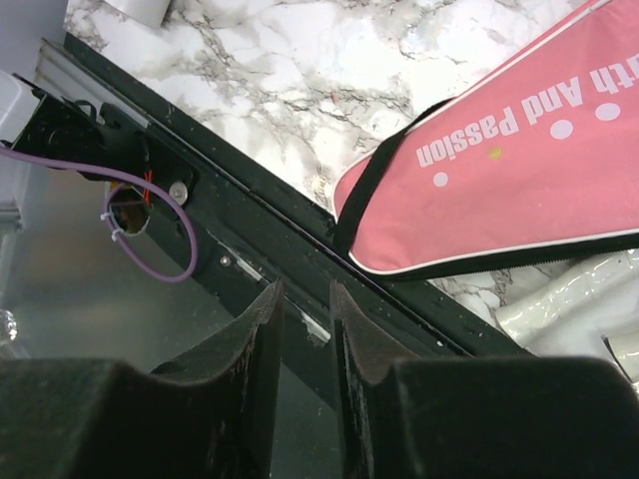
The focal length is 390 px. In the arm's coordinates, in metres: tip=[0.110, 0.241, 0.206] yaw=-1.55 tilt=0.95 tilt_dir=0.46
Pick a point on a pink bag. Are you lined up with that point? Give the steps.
Pink bag: pixel (518, 179)
Where the gripper would land if lowered vertically: (427, 258)
Offset right in the picture ~ 0.061 m
Offset up in the picture ~ 0.054 m
Picture right, in the arm's axes = (cos(yaw), sin(yaw)) = (cos(-1.55), sin(-1.55)) = (0.021, -1.000)
Picture up, in the arm's axes = (-sin(yaw), cos(yaw)) = (1.000, 0.021)
Move = offset right * picture right + offset up * picture up = 0.061 * (0.021, -1.000) + 0.054 * (1.000, 0.021) = (0.055, -0.060) m
New position = tip + move = (0.110, 0.241) + (0.055, -0.060) = (0.165, 0.181) m
Length of the move = sqrt(0.055**2 + (-0.060)**2) = 0.081 m
Lined up (within 0.02 m)? 0.081 >= 0.02, so no
